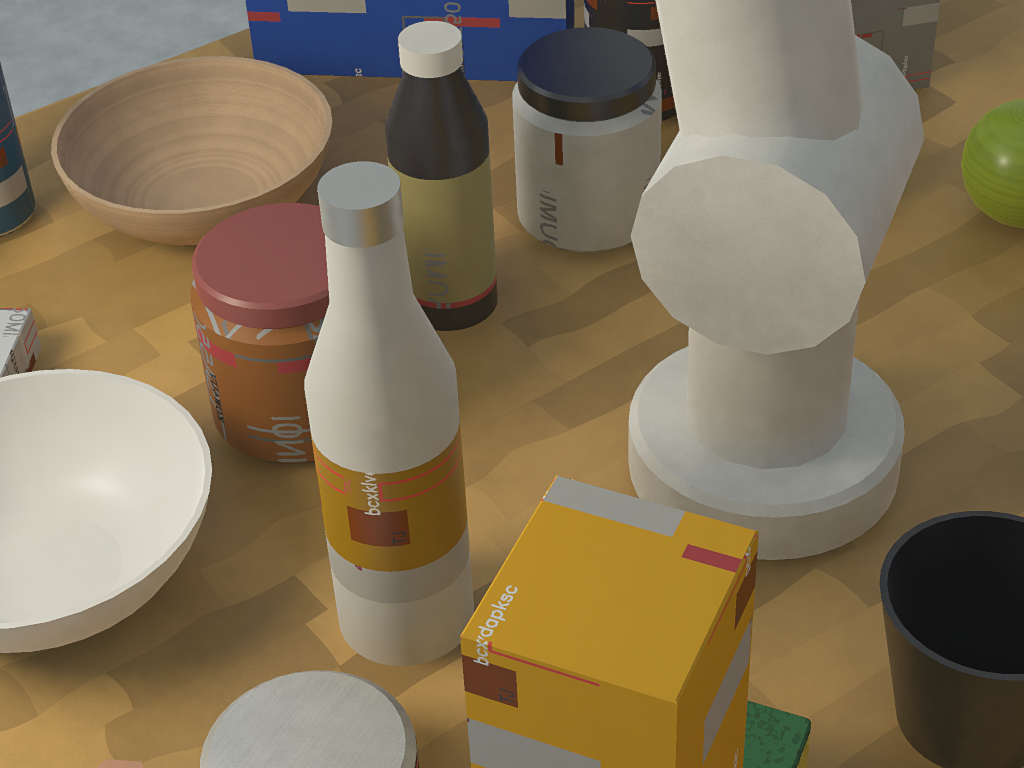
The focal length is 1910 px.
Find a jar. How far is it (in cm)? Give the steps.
Position in the image: (585, 136)
Endpoints: (587, 27), (587, 252)
Size in the image = 252 − 27 = 225 px
Physical size ≈ 11.9 cm
Distance = focal length × physical size ÷ size in the image = 1910 × 11.9 ÷ 225 = 101.0 cm
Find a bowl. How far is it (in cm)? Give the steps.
Position in the image: (191, 145)
Endpoints: (73, 196), (319, 91)
Size in the image = √((319 − 73)² + (196 − 91)²) = 267 px
Physical size ≈ 15.5 cm
Distance = focal length × physical size ÷ size in the image = 1910 × 15.5 ÷ 267 = 110.9 cm
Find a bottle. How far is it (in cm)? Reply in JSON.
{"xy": [443, 179], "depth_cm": 92.5}
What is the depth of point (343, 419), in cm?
73.0
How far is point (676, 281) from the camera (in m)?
0.780
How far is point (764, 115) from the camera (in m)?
0.733
